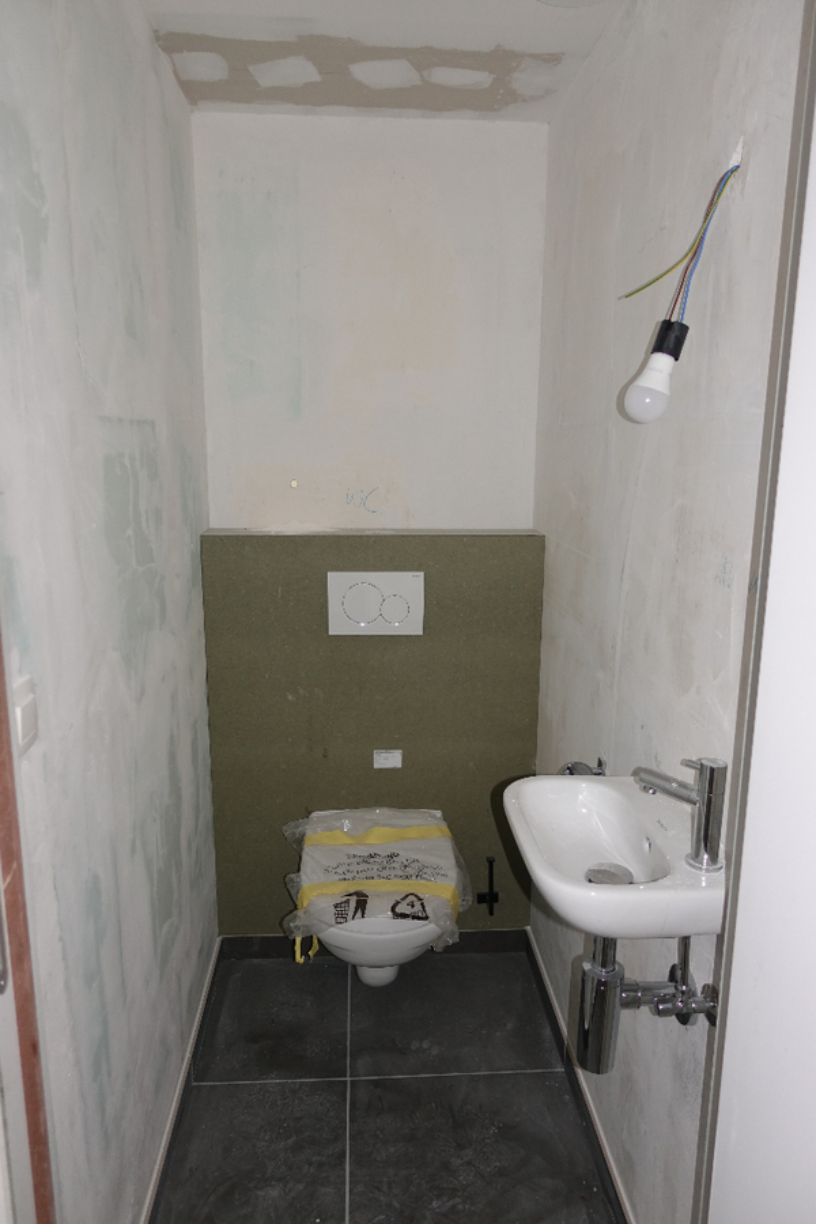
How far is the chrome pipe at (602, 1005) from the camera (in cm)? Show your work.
Edge pixels: (606, 938), (592, 1073)
Physical size ~ 19.9 cm
Apparent size = sqrt((606 - 592)**2 + (1073 - 938)**2) = 136 px
Focal length ~ 820 px
Depth = focal length * physical size / apparent size = 820 * 19.9 / 136 = 120.0 cm
